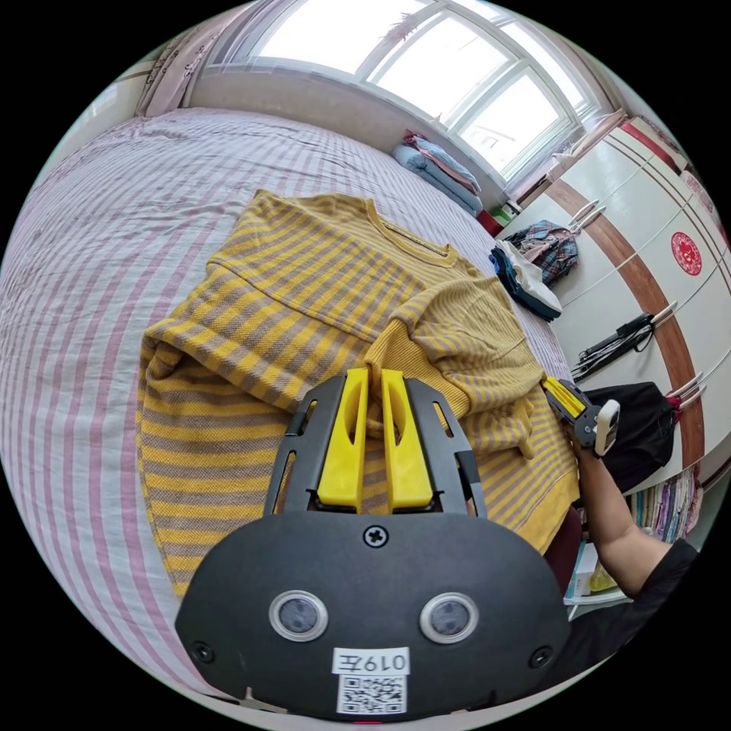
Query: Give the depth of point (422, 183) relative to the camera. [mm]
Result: 824 mm.
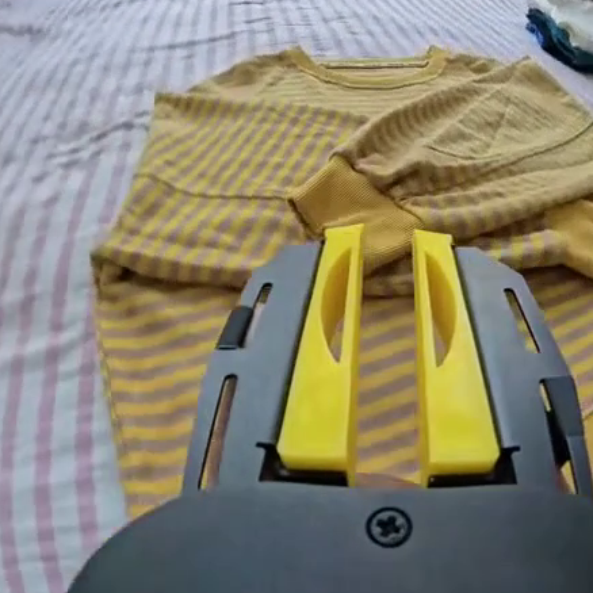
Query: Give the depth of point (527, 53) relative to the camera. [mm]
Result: 566 mm.
